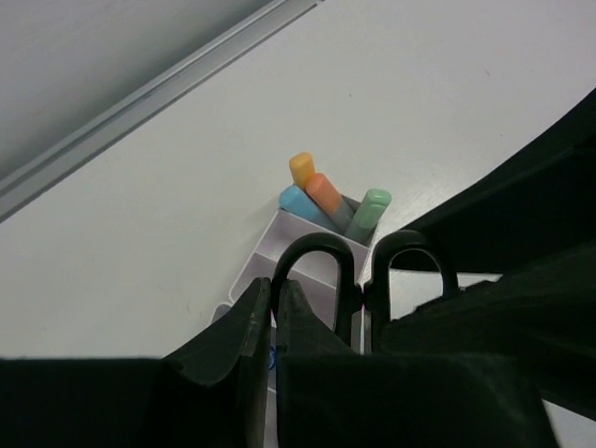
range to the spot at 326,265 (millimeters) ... 402
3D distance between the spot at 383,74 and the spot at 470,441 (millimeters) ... 558
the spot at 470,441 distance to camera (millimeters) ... 30
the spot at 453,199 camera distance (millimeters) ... 135
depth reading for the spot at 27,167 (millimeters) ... 515
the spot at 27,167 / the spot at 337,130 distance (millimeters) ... 389
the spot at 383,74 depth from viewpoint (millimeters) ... 539
